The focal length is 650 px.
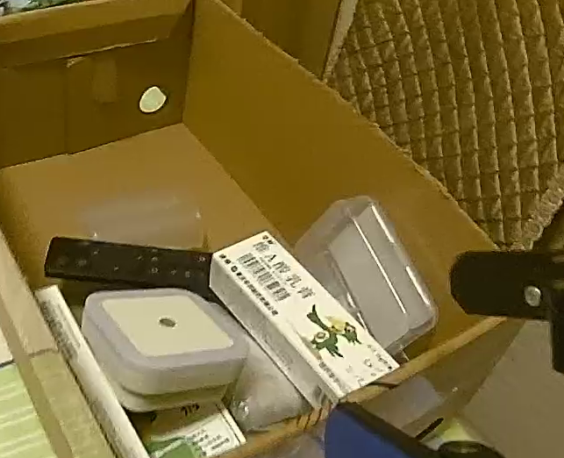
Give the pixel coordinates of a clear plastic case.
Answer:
[370,264]

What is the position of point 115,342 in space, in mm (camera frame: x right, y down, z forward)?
(-70, 48, 267)

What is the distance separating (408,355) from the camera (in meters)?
0.361

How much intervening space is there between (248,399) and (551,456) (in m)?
0.752

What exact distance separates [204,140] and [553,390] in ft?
2.104

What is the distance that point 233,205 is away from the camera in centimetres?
49.0

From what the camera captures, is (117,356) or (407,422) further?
(407,422)

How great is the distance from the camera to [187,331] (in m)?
0.292

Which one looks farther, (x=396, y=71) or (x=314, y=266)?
(x=396, y=71)

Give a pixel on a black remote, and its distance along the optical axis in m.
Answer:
[124,264], 0.377 m

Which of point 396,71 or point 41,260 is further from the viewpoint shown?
point 396,71

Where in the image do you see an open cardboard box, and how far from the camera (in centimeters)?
[348,146], 38.6 centimeters

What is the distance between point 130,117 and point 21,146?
0.092 meters

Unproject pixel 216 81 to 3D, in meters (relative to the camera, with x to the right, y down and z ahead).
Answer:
(-0.047, -0.112, 0.488)

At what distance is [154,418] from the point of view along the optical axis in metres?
0.304

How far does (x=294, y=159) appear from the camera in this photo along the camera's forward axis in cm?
43.7

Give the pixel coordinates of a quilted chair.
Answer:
(497, 75)

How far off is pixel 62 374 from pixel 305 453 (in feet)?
0.318

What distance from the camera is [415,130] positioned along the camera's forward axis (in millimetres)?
867

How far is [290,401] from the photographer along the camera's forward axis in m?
0.320

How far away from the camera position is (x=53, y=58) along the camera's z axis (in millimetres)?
429
